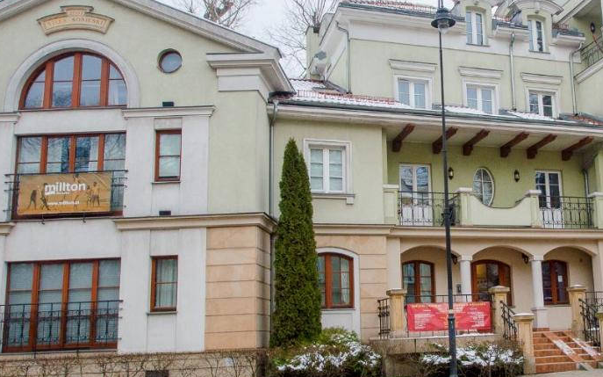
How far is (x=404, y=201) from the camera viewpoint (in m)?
25.0

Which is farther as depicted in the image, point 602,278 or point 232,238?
point 602,278

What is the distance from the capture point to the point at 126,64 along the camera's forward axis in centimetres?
2186

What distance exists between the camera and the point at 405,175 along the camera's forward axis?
26218mm

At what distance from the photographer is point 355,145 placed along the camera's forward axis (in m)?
23.9

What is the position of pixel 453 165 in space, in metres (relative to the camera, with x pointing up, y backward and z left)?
(0.75, -26.55, -5.07)

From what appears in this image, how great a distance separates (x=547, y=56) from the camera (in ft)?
93.4

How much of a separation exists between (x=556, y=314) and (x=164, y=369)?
1318 cm

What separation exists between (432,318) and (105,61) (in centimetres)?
1104

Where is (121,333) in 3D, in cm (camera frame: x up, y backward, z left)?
(-347, -2041, 430)

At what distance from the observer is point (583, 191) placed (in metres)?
27.5

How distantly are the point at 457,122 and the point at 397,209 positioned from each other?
10.9ft

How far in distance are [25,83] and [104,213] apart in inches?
169

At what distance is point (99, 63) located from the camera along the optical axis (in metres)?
22.2

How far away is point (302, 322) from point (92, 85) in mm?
8442

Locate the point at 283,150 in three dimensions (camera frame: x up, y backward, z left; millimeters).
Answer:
(1108, -23625, 518)

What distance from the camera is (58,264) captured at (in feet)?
69.5

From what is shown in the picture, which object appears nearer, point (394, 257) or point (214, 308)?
point (214, 308)

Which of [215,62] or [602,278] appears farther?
[602,278]

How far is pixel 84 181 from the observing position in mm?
21095

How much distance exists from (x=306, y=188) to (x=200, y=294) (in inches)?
151
